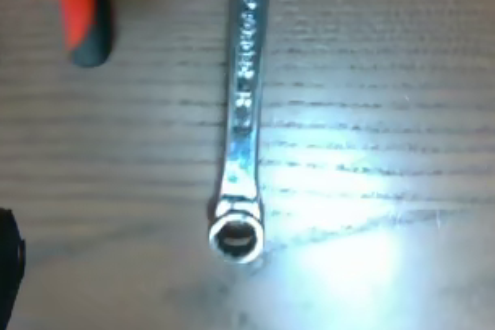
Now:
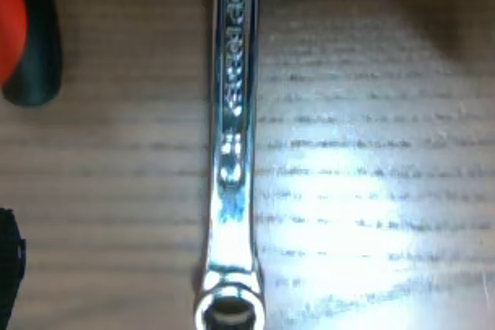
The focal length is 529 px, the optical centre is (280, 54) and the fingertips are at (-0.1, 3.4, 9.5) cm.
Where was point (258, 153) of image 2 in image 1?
[263, 110]
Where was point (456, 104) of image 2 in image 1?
[417, 75]
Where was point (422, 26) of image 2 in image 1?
[391, 14]
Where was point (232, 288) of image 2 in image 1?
[239, 215]
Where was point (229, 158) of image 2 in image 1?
[241, 110]
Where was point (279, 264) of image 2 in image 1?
[276, 199]
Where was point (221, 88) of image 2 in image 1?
[237, 57]
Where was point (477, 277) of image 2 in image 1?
[432, 213]
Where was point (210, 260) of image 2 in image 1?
[222, 192]
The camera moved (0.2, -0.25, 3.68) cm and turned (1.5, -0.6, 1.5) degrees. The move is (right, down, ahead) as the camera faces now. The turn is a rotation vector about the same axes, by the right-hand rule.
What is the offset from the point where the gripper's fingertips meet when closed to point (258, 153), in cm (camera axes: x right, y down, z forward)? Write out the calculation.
Match in image 1: (263, 110)
Lens distortion: small
With the camera's turn undone = (263, 110) rotated by (-1.5, 0.6, -1.5) degrees = (270, 124)
Shift in y = 124 − 153 = -29 px
Pixels from centre = 124 − 54 = 70 px
Depth = (focal length × move down − pixels from centre × move ahead) ÷ shift = (529 × (-0.25) − 70 × 3.68) ÷ (-29) = (-132.25 − 257.6) ÷ (-29) = -389.85 ÷ (-29) = 13.4 cm
Right of the camera = (x − centre x) × depth ÷ focal length = (258 − 280) × 13.4 ÷ 529 = -0.6 cm
Down from the camera = (y − centre y) × depth ÷ focal length = (153 − 54) × 13.4 ÷ 529 = 2.5 cm
From the fingertips = (right, down, depth) − fingertips = (-0.6, 2.5, 13.4) − (-0.1, 3.4, 9.5) = (-0.5, -0.9, 3.9) cm
Between the fingers? no
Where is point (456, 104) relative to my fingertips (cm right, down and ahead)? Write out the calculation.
Match in image 1: (417, 75)
Lens distortion: small
With the camera's turn undone = (417, 75) rotated by (-1.5, 0.6, -1.5) degrees = (424, 85)
Shift in x = 424 − 456 = -32 px
Pixels from centre = 424 − 280 = 144 px
Depth = (focal length × move right − pixels from centre × move ahead) ÷ shift = (529 × 0.2 − 144 × 3.68) ÷ (-32) = (105.8 − 529.92) ÷ (-32) = -424.12 ÷ (-32) = 13.3 cm
Right of the camera = (x − centre x) × depth ÷ focal length = (456 − 280) × 13.3 ÷ 529 = 4.4 cm
Down from the camera = (y − centre y) × depth ÷ focal length = (104 − 54) × 13.3 ÷ 529 = 1.3 cm
From the fingertips = (right, down, depth) − fingertips = (4.4, 1.3, 13.3) − (-0.1, 3.4, 9.5) = (4.5, -2.1, 3.8) cm
Between the fingers? no
